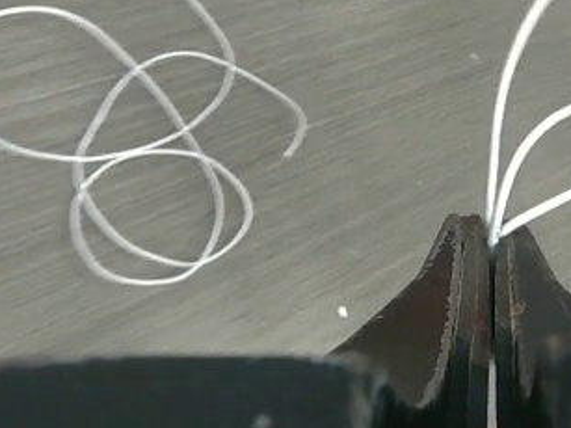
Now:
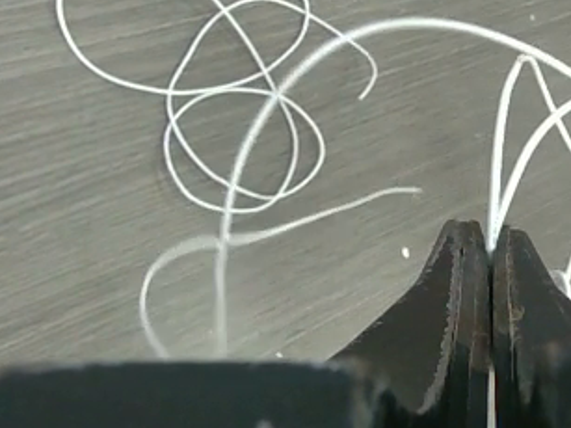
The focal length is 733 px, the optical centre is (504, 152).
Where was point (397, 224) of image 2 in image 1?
[332, 282]
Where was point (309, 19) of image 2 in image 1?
[233, 72]
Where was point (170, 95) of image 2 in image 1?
[79, 162]
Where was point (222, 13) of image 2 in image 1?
[136, 71]
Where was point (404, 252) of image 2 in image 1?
[341, 311]
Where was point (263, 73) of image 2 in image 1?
[183, 132]
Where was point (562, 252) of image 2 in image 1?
hidden
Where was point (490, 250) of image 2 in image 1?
on the gripper
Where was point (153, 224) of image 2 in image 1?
[62, 301]
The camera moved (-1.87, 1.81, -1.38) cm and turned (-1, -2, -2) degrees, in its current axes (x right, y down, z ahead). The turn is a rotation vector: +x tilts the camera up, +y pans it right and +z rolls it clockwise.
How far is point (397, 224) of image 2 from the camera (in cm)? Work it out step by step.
Match in image 1: (332, 282)
Lens distortion: small
With the camera's turn undone = (332, 282) rotated by (1, 2, 2) degrees = (355, 262)
Disparity in x = 355 − 397 = -42 px
Pixels from centre = 355 − 504 = -149 px
Depth = (focal length × move right − pixels from centre × move ahead) / disparity = (733 × (-1.87) − (-149) × (-1.38)) / (-42) = (-1370.71 − 205.62) / (-42) = -1576.33 / (-42) = 37.5 cm
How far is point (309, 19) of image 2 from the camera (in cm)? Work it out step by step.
Match in image 1: (233, 72)
Lens distortion: small
With the camera's turn undone = (233, 72) rotated by (1, 2, 2) degrees = (264, 51)
Disparity in x = 264 − 309 = -45 px
Pixels from centre = 264 − 504 = -240 px
Depth = (focal length × move right − pixels from centre × move ahead) / disparity = (733 × (-1.87) − (-240) × (-1.38)) / (-45) = (-1370.71 − 331.2) / (-45) = -1701.91 / (-45) = 37.8 cm
